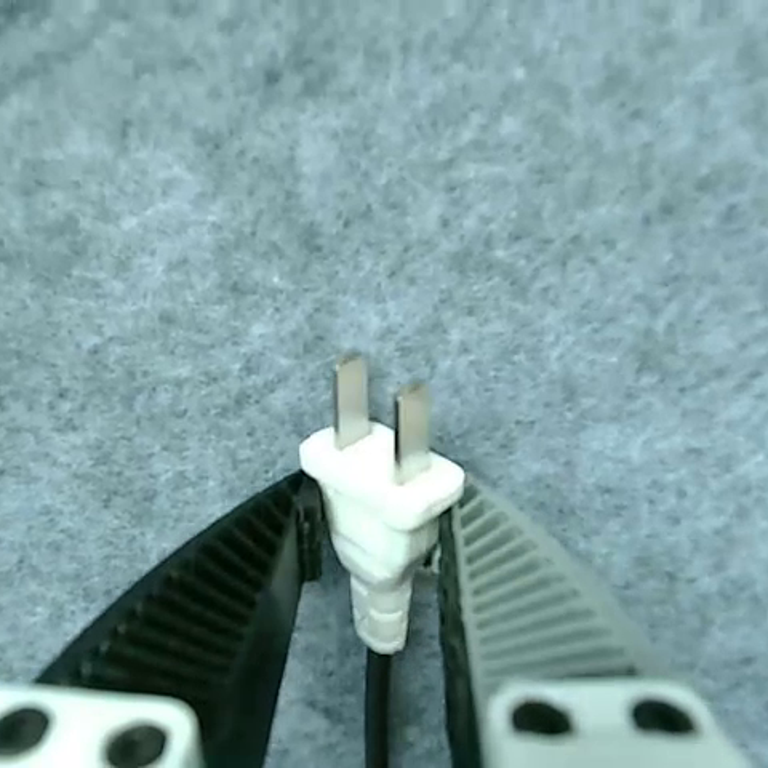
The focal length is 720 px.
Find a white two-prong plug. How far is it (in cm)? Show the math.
Location: (388, 488)
Edges: (327, 519), (462, 473)
Size in the image = √((462 - 327)² + (519 - 473)²) = 143 px
Actual size ≈ 2.4 cm
Distance from the camera = focal length · actual size / size in the image = 720 · 2.4 / 143 = 12.1 cm
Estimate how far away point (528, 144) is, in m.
0.100
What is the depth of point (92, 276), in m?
0.110
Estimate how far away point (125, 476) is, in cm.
12.4
